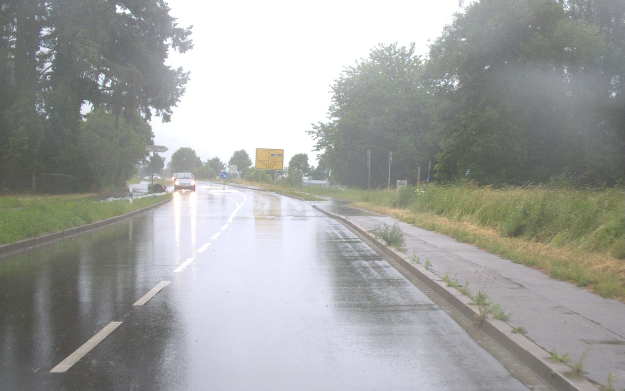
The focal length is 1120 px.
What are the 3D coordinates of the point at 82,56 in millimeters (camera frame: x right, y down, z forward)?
(-11955, -7025, 58524)

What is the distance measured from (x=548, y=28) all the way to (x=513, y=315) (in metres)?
58.0

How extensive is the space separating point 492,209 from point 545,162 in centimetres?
4599

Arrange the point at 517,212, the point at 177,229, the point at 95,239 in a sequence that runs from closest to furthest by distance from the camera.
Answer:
1. the point at 517,212
2. the point at 95,239
3. the point at 177,229

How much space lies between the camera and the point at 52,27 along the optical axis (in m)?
62.7

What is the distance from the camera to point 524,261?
60.4 feet

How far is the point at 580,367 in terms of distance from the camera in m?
8.45

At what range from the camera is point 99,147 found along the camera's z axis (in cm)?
6223

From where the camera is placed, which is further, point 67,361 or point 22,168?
point 22,168

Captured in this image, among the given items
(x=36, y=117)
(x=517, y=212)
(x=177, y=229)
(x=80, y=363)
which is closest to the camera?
(x=80, y=363)

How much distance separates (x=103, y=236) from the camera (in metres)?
31.9

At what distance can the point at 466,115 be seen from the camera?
225ft

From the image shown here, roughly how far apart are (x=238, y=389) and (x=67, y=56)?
172 feet

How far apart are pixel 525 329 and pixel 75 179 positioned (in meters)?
50.1

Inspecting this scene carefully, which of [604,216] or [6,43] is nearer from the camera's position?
[604,216]

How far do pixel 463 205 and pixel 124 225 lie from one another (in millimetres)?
11986

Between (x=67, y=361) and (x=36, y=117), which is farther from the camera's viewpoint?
(x=36, y=117)

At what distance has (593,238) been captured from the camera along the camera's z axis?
19.5 meters

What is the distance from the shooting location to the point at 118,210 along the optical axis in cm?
3658

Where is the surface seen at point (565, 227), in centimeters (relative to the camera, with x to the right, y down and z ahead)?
(488, 68, 2138)

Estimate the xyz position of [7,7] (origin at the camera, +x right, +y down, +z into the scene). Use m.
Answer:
(-17.70, -10.63, 65.12)

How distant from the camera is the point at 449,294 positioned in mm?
14157

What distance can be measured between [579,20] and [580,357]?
57.3 meters
